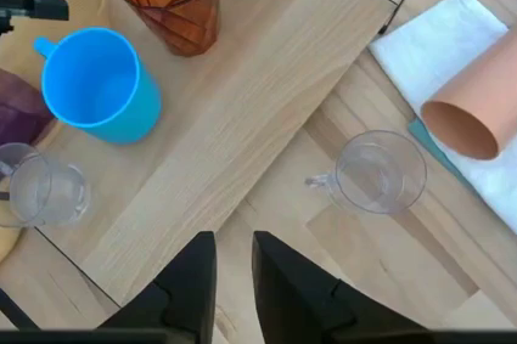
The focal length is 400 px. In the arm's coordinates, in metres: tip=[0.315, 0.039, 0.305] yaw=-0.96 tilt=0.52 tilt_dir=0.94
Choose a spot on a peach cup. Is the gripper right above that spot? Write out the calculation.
Peach cup: at (509, 73)
Spot straight below the gripper: (265, 235)
Gap right in the picture ≈ 0.209 m
Gap up in the picture ≈ 0.138 m
Picture right, in the arm's axes = (cos(yaw), sin(yaw)) = (cos(-0.96), sin(-0.96)) = (0.574, -0.819)
Picture up, in the arm's axes = (-sin(yaw), cos(yaw)) = (0.819, 0.574)
Move = gap right · picture right + gap up · picture up = 0.209 · (0.574, -0.819) + 0.138 · (0.819, 0.574) = (0.233, -0.092) m
Goal = tip + move = (0.315, 0.039) + (0.233, -0.092) = (0.548, -0.053) m
Distance to move = √(0.233² + (-0.092)²) = 0.251 m
Lined up (within 0.02 m)? 0.251 ≥ 0.02, so no
